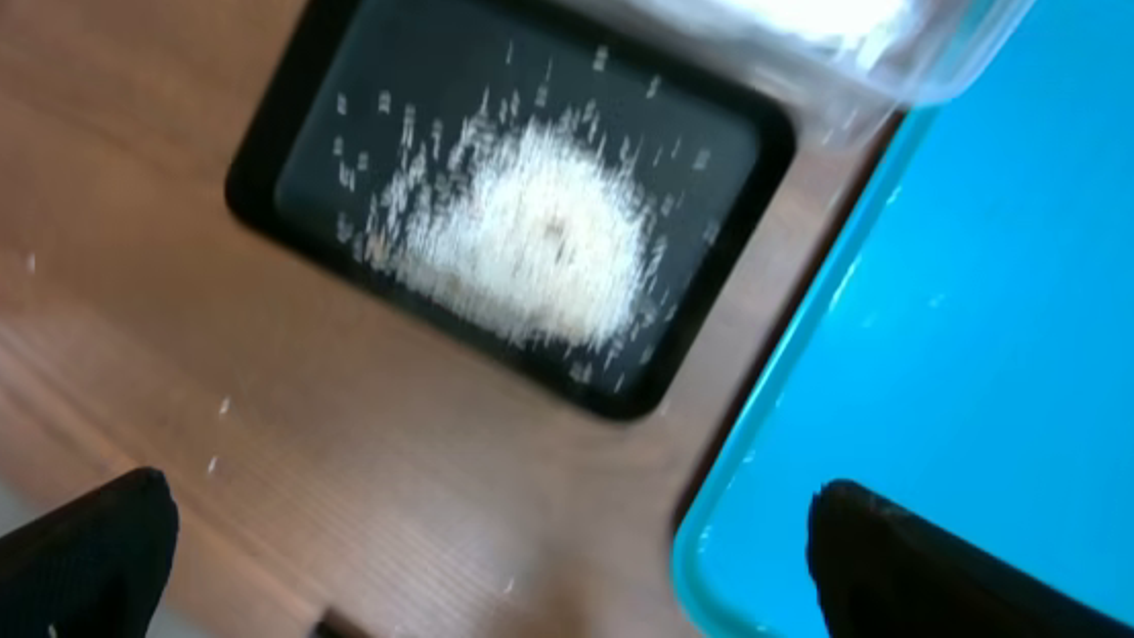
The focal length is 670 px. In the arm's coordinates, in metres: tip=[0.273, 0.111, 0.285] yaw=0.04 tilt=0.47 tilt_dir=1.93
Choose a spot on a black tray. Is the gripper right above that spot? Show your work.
Black tray: pixel (422, 33)
Where the gripper would land: (573, 326)
Gap right in the picture ≈ -0.090 m
Gap up in the picture ≈ 0.170 m
Picture right, in the arm's axes = (cos(yaw), sin(yaw)) = (cos(0.04), sin(0.04)) = (0.999, 0.040)
Picture up, in the arm's axes = (-sin(yaw), cos(yaw)) = (-0.040, 0.999)
Move = gap right × picture right + gap up × picture up = -0.090 × (0.999, 0.040) + 0.170 × (-0.040, 0.999) = (-0.097, 0.166) m
Target = tip + move = (0.273, 0.111) + (-0.097, 0.166) = (0.176, 0.277) m
Distance to move = √((-0.097)² + 0.166²) = 0.192 m
Lined up (within 0.02 m)? 0.192 ≥ 0.02, so no
